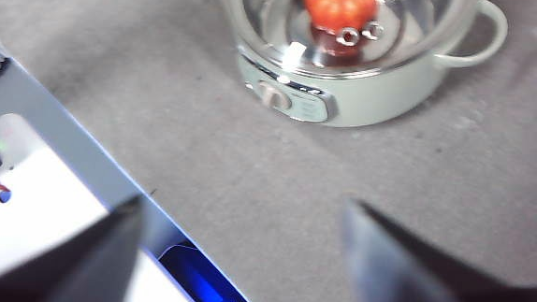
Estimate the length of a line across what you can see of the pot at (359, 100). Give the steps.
Actual span ≈ 24.9 cm
Opposite edges: (225, 14), (503, 14)
Span in the image = 503 - 225 = 278 px
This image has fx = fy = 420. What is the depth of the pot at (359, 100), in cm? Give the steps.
Depth = focal length × actual span / span in the image = 420 × 24.9 / 278 = 37.6 cm
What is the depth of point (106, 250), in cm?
9.8
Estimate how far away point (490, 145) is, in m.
0.447
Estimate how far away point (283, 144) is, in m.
0.495
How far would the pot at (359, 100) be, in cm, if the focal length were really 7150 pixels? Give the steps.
Depth = focal length × actual span / span in the image = 7150 × 24.9 / 278 = 640.4 cm
